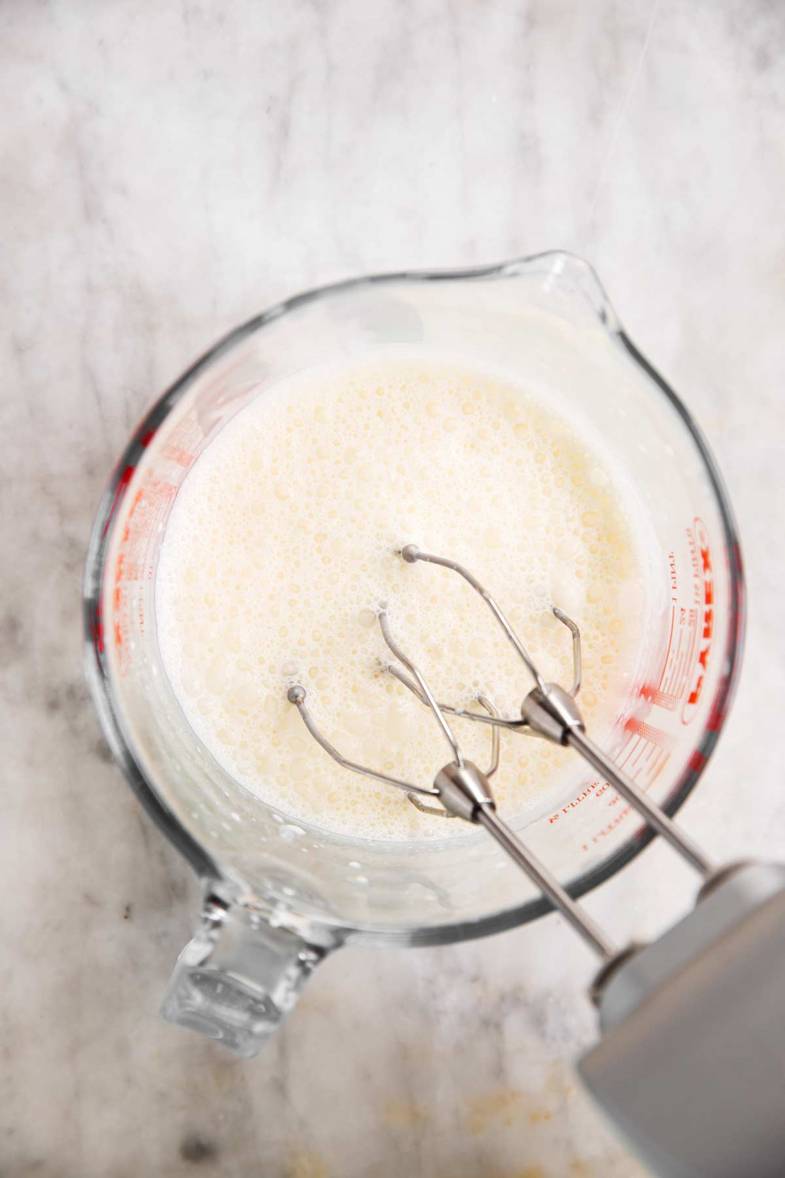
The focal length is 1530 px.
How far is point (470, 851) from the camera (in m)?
0.438
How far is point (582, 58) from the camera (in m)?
0.489
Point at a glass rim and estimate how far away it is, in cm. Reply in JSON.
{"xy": [101, 669], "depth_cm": 39.5}
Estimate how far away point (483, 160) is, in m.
0.483
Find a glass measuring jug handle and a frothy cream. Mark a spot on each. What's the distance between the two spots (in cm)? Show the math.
Glass measuring jug handle: pixel (239, 978), depth ≈ 37.3 cm
Frothy cream: pixel (335, 567), depth ≈ 43.0 cm
Difference in the image plane ≈ 10.4 cm
Depth difference = 43.0 − 37.3 = 5.7 cm
Total distance = √(difference in the image plane² + depth difference²) = √(10.4² + 5.7²) = 11.9 cm
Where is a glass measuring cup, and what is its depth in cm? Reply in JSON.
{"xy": [444, 877], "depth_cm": 43.1}
